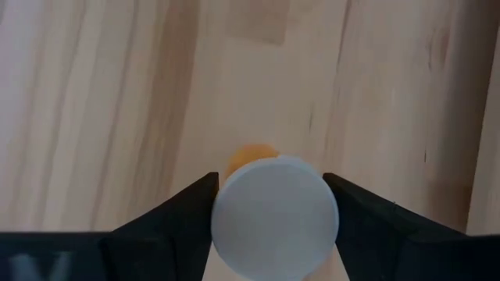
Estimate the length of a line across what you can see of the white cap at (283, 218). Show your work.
Actual span ≈ 4.4 cm
Opposite edges: (212, 218), (337, 218)
Apparent span = 337 − 212 = 125 px
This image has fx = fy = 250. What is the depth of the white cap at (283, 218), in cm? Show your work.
Depth = focal length × actual span ÷ apparent span = 250 × 4.4 ÷ 125 = 8.8 cm
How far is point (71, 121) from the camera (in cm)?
18.6
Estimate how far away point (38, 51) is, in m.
0.186
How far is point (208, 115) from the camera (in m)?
0.194
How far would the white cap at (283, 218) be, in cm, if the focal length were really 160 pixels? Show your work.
Depth = focal length × actual span ÷ apparent span = 160 × 4.4 ÷ 125 = 5.6 cm
